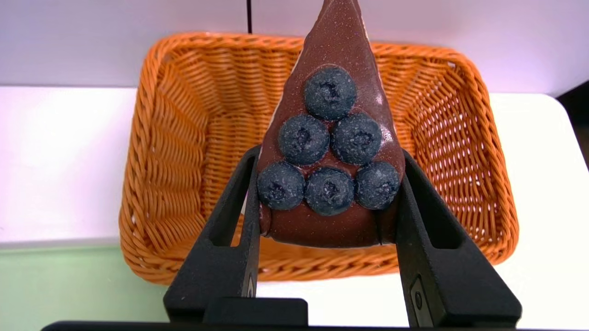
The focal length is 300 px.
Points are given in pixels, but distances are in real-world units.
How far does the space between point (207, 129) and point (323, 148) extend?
246 millimetres

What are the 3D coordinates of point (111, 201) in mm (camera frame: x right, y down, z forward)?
(-178, 32, 284)

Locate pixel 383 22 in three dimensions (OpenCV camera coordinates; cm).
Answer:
(7.3, -12.3, 25.3)

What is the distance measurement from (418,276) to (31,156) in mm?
363

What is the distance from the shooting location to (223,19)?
0.241 metres

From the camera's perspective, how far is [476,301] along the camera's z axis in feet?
0.197

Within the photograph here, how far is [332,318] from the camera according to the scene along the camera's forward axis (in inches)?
10.85

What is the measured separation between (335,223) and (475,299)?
4.3cm

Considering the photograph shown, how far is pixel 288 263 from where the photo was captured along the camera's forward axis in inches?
7.93

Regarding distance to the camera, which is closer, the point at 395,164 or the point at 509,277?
the point at 395,164

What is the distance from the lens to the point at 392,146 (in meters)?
0.090

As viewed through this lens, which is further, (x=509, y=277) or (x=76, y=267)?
(x=509, y=277)

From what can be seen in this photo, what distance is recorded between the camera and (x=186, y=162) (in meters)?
0.271

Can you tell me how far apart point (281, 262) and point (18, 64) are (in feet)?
1.017

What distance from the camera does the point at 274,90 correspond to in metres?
0.299

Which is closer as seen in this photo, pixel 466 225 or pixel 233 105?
pixel 466 225

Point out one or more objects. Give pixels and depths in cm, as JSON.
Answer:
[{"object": "chocolate cake slice", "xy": [329, 137], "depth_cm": 8.9}]

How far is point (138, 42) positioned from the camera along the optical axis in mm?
258
